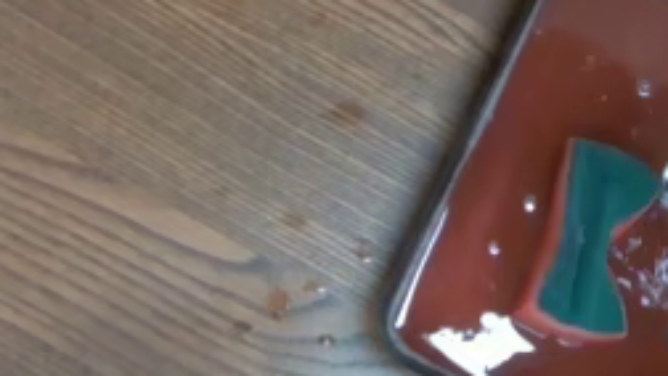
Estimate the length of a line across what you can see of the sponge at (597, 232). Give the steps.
True span: about 9.6 cm
Edges: (563, 341), (623, 151)
Span in the image = sqrt((623 - 563)^2 + (341 - 151)^2) = 199 px
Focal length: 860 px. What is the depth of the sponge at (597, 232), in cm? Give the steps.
Depth = focal length * true span / span in the image = 860 * 9.6 / 199 = 41.5 cm
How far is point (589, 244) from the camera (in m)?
0.411
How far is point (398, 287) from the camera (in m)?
0.413
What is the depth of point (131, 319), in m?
0.396
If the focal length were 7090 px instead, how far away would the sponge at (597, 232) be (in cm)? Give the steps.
Depth = focal length * true span / span in the image = 7090 * 9.6 / 199 = 342.0 cm
